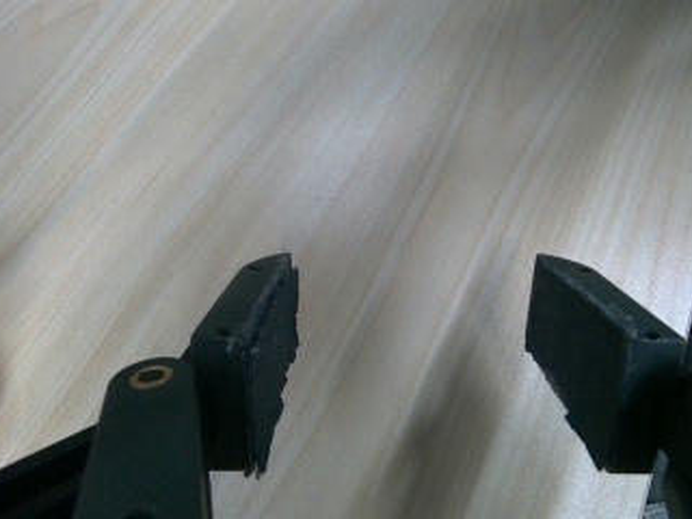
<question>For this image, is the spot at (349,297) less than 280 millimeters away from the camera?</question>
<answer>yep</answer>
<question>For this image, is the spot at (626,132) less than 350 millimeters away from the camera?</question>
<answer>yep</answer>
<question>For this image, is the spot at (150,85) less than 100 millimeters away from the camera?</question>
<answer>nope</answer>
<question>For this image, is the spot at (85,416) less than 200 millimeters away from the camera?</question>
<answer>yep</answer>
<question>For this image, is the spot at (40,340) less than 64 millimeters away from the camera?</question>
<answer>nope</answer>
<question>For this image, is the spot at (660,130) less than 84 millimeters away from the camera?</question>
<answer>nope</answer>
